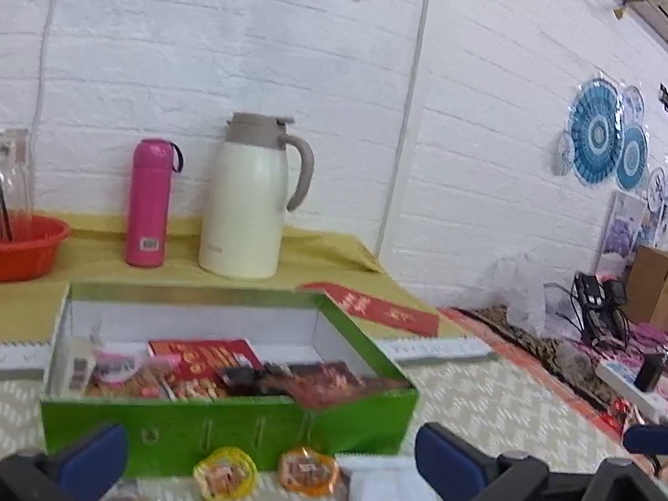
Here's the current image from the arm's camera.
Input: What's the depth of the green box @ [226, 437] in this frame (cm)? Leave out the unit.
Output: 32.5
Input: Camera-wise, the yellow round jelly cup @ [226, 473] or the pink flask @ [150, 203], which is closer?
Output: yellow round jelly cup
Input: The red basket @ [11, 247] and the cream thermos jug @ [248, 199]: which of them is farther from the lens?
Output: cream thermos jug
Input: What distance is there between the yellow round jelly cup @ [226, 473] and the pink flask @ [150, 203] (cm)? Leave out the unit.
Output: 50.1
